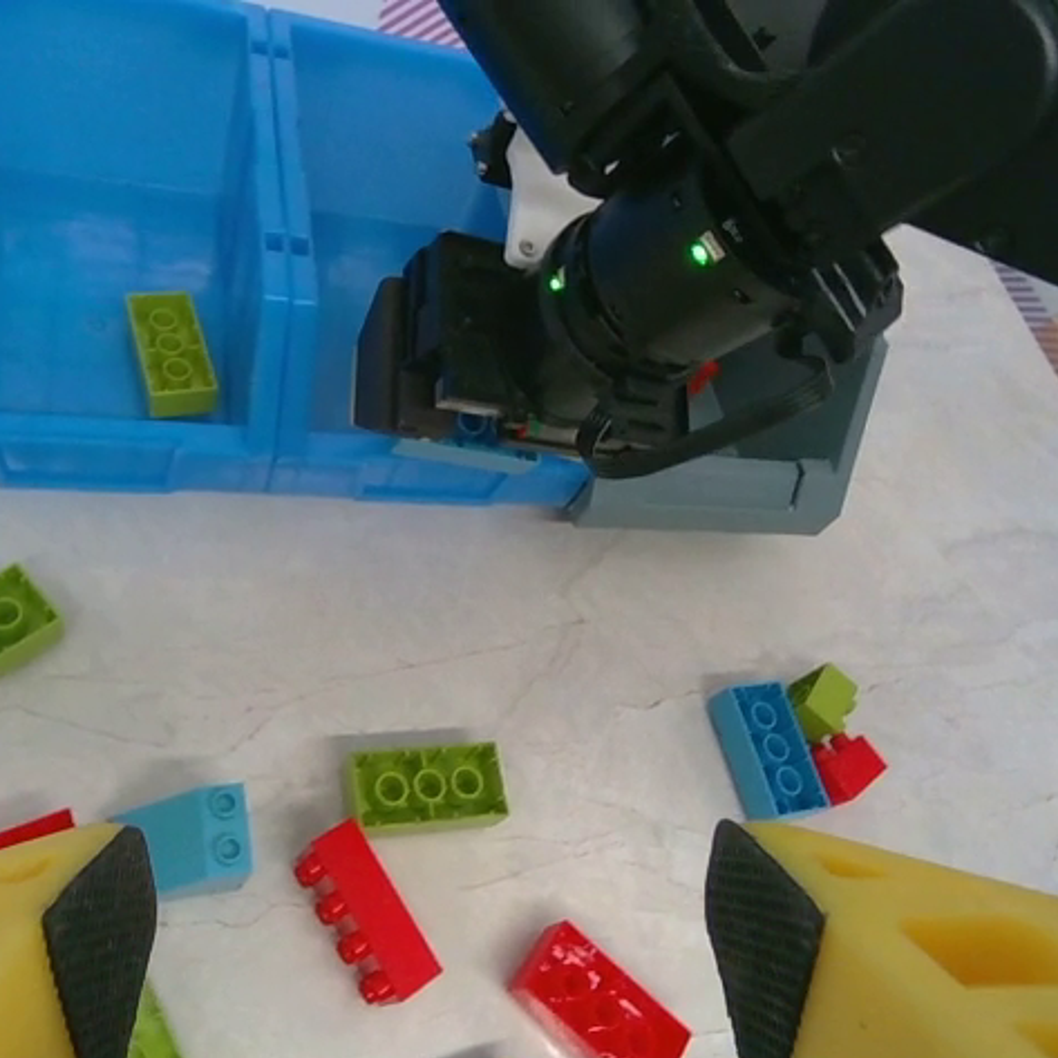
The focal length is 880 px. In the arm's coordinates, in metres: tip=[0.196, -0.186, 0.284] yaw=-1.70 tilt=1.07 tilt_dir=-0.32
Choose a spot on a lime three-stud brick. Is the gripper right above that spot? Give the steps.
Lime three-stud brick: pixel (439, 788)
Going straight down, the gripper lands at: (180, 1041)
Gap right in the image ≈ 0.089 m
Gap up in the image ≈ 0.091 m
Image right, in the arm's axes = (cos(yaw), sin(yaw)) = (cos(-1.70), sin(-1.70)) = (-0.129, -0.992)
Image up, in the arm's axes = (-sin(yaw), cos(yaw)) = (0.992, -0.129)
Move = gap right · image right + gap up · image up = 0.089 · (-0.129, -0.992) + 0.091 · (0.992, -0.129) = (0.079, -0.100) m
Goal = tip + move = (0.196, -0.186) + (0.079, -0.100) = (0.275, -0.286) m
Length of the move = √(0.079² + (-0.100)²) = 0.127 m
Lined up (within 0.02 m)? 0.127 ≥ 0.02, so no
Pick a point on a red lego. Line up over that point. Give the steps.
Red lego: pixel (379, 938)
Going straight down, the gripper lands at: (180, 1041)
Gap right in the image ≈ 0.061 m
Gap up in the image ≈ 0.031 m
Image right, in the arm's axes = (cos(yaw), sin(yaw)) = (cos(-1.70), sin(-1.70)) = (-0.129, -0.992)
Image up, in the arm's axes = (-sin(yaw), cos(yaw)) = (0.992, -0.129)
Move = gap right · image right + gap up · image up = 0.061 · (-0.129, -0.992) + 0.031 · (0.992, -0.129) = (0.023, -0.065) m
Goal = tip + move = (0.196, -0.186) + (0.023, -0.065) = (0.219, -0.251) m
Length of the move = √(0.023² + (-0.065)²) = 0.069 m
Lined up before moving (within 0.02 m)? 0.069 ≥ 0.02, so no
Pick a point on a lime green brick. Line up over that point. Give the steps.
Lime green brick: pixel (175, 359)
Going straight down, the gripper lands at: (180, 1041)
Gap right in the image ≈ -0.046 m
Gap up in the image ≈ 0.280 m
Image right, in the arm's axes = (cos(yaw), sin(yaw)) = (cos(-1.70), sin(-1.70)) = (-0.129, -0.992)
Image up, in the arm's axes = (-sin(yaw), cos(yaw)) = (0.992, -0.129)
Move = gap right · image right + gap up · image up = -0.046 · (-0.129, -0.992) + 0.280 · (0.992, -0.129) = (0.284, 0.010) m
Goal = tip + move = (0.196, -0.186) + (0.284, 0.010) = (0.480, -0.176) m
Length of the move = √(0.284² + 0.010²) = 0.284 m
Lined up before moving (within 0.02 m)? 0.284 ≥ 0.02, so no
